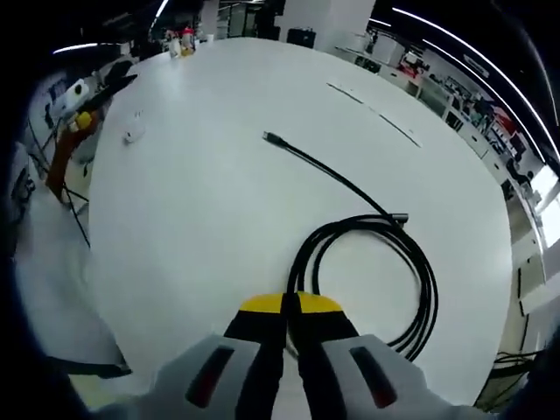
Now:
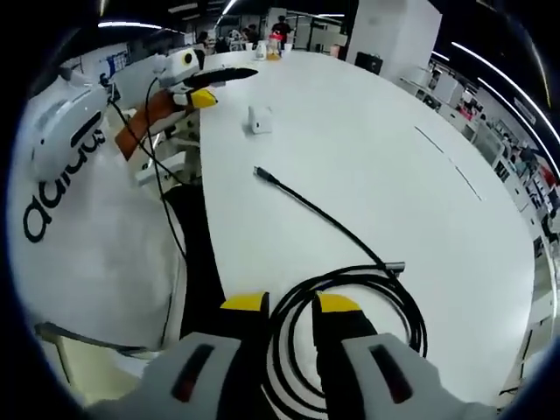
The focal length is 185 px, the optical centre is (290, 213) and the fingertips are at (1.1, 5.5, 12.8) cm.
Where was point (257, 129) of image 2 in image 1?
[130, 137]
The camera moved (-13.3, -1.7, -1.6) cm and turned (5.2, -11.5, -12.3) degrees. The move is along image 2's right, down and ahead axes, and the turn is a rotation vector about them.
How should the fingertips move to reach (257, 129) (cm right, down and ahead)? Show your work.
Match in image 1: (130, 137)
Lens distortion: too large to triangulate
Depth by eye: about 27.2 cm
Right of the camera: about -5.2 cm
Down from the camera: about -13.5 cm
From the fingertips = (right, down, depth) - fingertips = (-5.2, -13.5, 27.2) - (1.1, 5.5, 12.8) = (-6.3, -19.0, 14.4) cm
If I closed now, would that point be between the fingertips? no
